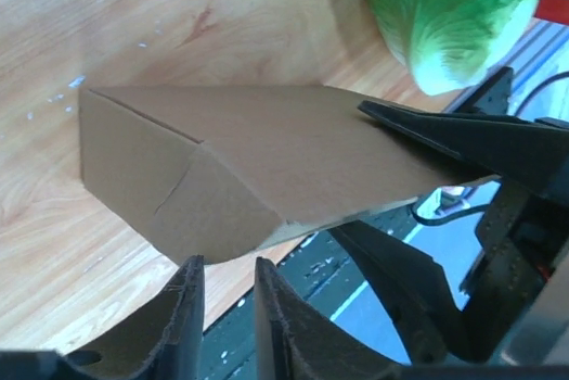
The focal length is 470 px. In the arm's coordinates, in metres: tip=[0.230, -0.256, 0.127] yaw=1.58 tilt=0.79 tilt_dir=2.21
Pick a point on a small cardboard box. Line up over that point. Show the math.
Small cardboard box: pixel (229, 167)
Where the gripper would land: (169, 224)
Offset right in the picture: about 0.005 m
Offset up in the picture: about 0.029 m
Picture right, in the arm's axes = (cos(yaw), sin(yaw)) = (cos(1.58), sin(1.58)) = (-0.009, 1.000)
Picture up, in the arm's axes = (-sin(yaw), cos(yaw)) = (-1.000, -0.009)
Move = offset right * picture right + offset up * picture up = 0.005 * (-0.009, 1.000) + 0.029 * (-1.000, -0.009) = (-0.029, 0.005) m
New position = tip + move = (0.230, -0.256) + (-0.029, 0.005) = (0.201, -0.251) m
Distance to move = sqrt((-0.029)^2 + 0.005^2) = 0.029 m
Already lined up (within 0.02 m)? 0.029 >= 0.02, so no
